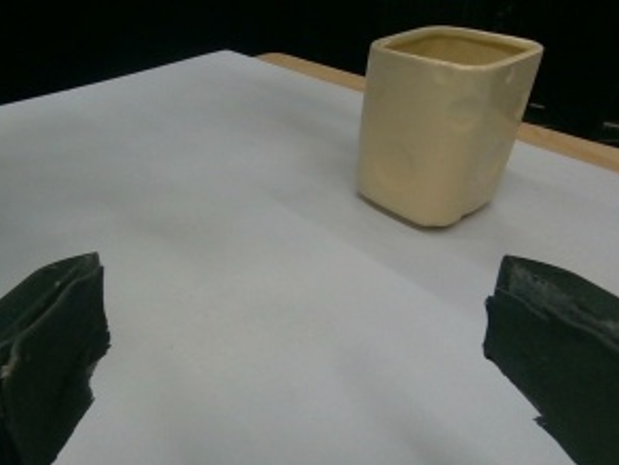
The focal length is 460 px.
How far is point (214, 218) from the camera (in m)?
0.334
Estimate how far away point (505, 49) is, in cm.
28.9
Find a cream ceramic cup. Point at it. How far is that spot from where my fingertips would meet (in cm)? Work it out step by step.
Where the fingertips would meet: at (284, 280), depth ~ 11.2 cm
Cream ceramic cup: at (448, 75), depth ~ 24.6 cm
Forward = object depth - fingertip depth = 24.6 - 11.2 = 13.4 cm
Right of the fingertips ~ 9.9 cm
Down from the fingertips ~ -10.3 cm
Distance = sqrt(forward**2 + right**2 + down**2) = sqrt(13.4**2 + 9.9**2 + (-10.3)**2) = 19.6 cm
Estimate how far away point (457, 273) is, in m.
0.276
